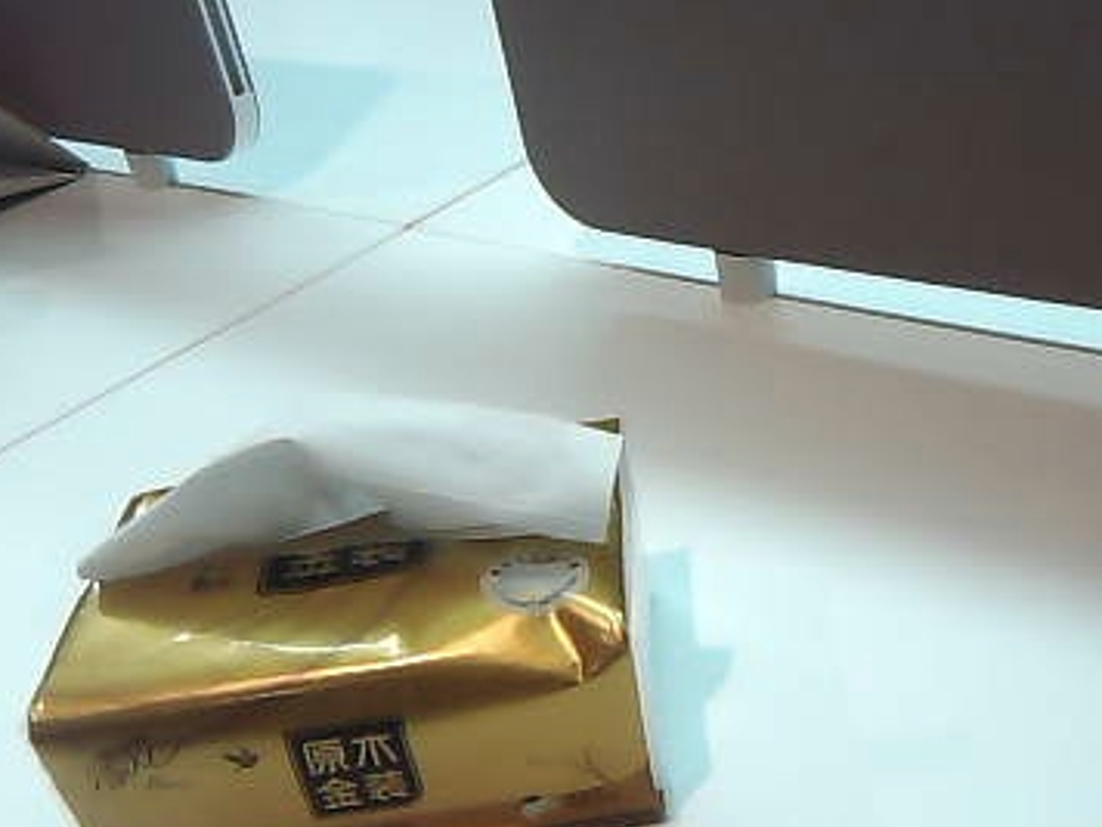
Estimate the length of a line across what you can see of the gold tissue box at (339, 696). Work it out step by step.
True size ≈ 13.4 cm
Edges: (34, 743), (634, 652)
Apparent size = √((634 − 34)² + (743 − 652)²) = 607 px
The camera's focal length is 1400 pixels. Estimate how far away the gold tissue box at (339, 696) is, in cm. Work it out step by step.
Depth = focal length × true size / apparent size = 1400 × 13.4 / 607 = 30.9 cm
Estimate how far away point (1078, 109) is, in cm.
43.0
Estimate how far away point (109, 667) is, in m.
0.318
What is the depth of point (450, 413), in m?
0.320
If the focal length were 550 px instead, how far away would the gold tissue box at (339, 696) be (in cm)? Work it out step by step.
Depth = focal length × true size / apparent size = 550 × 13.4 / 607 = 12.1 cm
